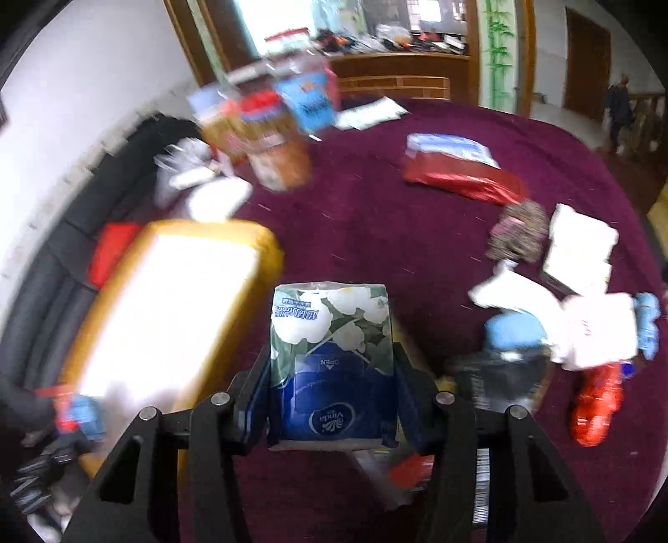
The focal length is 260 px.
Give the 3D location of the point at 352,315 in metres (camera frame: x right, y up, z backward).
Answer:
(0.008, -0.014, -0.101)

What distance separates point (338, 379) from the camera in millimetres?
90

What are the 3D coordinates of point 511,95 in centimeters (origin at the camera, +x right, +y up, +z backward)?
(84.4, 88.0, -74.4)

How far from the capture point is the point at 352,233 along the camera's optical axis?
27.3cm

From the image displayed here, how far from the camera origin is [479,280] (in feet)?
0.69

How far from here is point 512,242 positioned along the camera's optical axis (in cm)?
19.5

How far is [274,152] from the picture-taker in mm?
294

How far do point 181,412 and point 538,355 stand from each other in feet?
0.62

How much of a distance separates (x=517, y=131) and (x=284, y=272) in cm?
51.9

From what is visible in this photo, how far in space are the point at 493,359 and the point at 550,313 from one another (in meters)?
0.07

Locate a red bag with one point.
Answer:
(593, 409)

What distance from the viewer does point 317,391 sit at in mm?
88

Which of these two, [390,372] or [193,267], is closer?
[390,372]

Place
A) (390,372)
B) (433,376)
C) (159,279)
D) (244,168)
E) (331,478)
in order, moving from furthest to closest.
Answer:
(244,168) → (159,279) → (433,376) → (331,478) → (390,372)

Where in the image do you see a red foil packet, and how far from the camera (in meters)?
(464,180), 0.261 meters

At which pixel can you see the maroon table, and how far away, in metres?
(376, 230), 0.268 metres

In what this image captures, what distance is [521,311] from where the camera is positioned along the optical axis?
14.7cm

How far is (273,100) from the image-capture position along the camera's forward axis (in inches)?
10.00

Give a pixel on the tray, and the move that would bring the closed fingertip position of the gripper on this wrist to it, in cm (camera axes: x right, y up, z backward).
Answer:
(267, 247), offset (-6.2, 6.9, -10.6)

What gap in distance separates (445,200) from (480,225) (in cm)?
5.5
